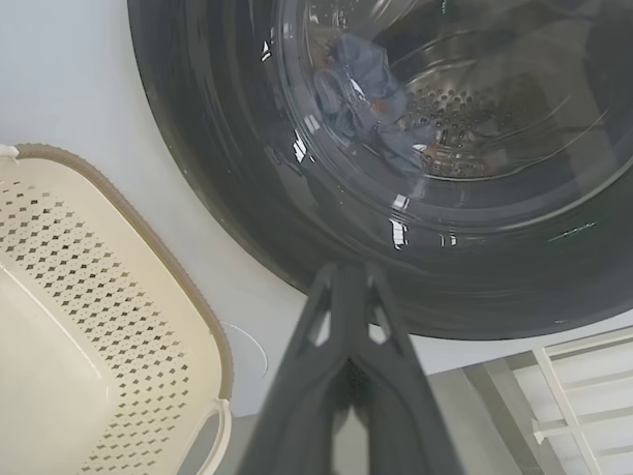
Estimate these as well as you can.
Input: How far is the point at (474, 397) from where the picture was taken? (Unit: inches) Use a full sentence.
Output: The point at (474, 397) lies at roughly 63.6 in from the camera.
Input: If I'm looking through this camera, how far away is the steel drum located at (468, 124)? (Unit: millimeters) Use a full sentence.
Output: From the viewpoint of this photo, the steel drum located at (468, 124) is 413 mm away.
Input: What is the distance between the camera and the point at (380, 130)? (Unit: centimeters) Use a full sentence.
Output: Looking through the camera, the point at (380, 130) is about 44.0 cm away.
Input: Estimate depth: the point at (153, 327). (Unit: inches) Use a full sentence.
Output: The distance between the lens and the point at (153, 327) is 21.4 in.
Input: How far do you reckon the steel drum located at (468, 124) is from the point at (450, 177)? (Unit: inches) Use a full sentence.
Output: Measured in 3D, the distance from the steel drum located at (468, 124) to the point at (450, 177) is 2.0 in.
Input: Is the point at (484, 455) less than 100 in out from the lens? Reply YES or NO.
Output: YES
